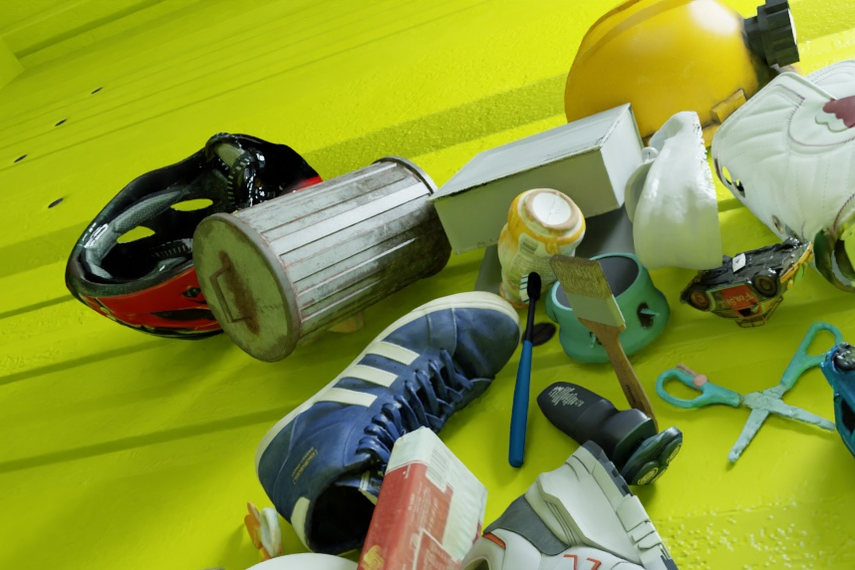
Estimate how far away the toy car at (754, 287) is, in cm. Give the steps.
Edge pixels: (680, 298), (811, 245)
Physical size parallel to the image plane ≈ 10.1 cm
Size in the image = sqrt((811 - 680)^2 + (298 - 245)^2) = 141 px
Focal length ≈ 910 px
Depth = focal length * physical size / size in the image = 910 * 10.1 / 141 = 65.2 cm
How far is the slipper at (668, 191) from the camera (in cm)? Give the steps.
Edge pixels: (678, 112), (701, 270)
Physical size parallel to the image plane ≈ 12.9 cm
Size in the image = sqrt((701 - 678)^2 + (270 - 112)^2) = 160 px
Depth = focal length * physical size / size in the image = 910 * 12.9 / 160 = 73.4 cm
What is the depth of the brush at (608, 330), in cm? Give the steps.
Edge pixels: (574, 256), (656, 427)
Physical size parallel to the image plane ≈ 12.1 cm
Size in the image = sqrt((656 - 574)^2 + (427 - 256)^2) = 190 px
Depth = focal length * physical size / size in the image = 910 * 12.1 / 190 = 58.0 cm
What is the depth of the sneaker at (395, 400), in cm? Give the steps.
Edge pixels: (496, 295), (301, 541)
Physical size parallel to the image plane ≈ 22.4 cm
Size in the image = sqrt((496 - 301)^2 + (541 - 295)^2) = 314 px
Depth = focal length * physical size / size in the image = 910 * 22.4 / 314 = 64.9 cm
